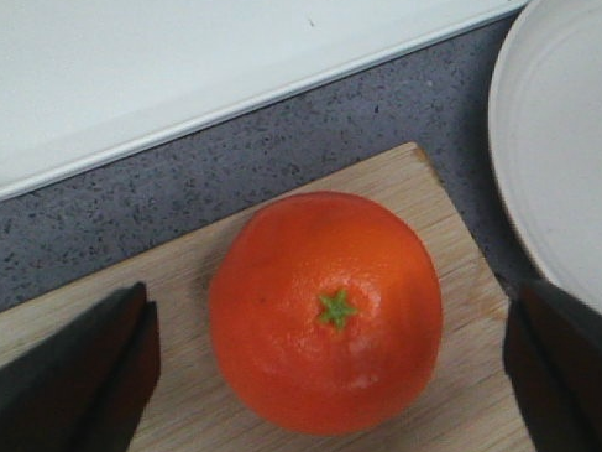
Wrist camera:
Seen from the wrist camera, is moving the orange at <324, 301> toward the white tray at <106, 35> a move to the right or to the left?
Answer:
Left.
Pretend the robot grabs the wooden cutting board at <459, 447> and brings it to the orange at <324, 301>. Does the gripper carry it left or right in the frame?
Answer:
Left.
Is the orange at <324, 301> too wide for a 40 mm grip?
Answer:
Yes.
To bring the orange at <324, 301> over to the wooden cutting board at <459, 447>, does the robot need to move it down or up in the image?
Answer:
Down.
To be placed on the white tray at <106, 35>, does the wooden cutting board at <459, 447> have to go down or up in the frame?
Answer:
Up.
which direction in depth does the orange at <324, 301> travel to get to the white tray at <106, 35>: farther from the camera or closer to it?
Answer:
Farther.
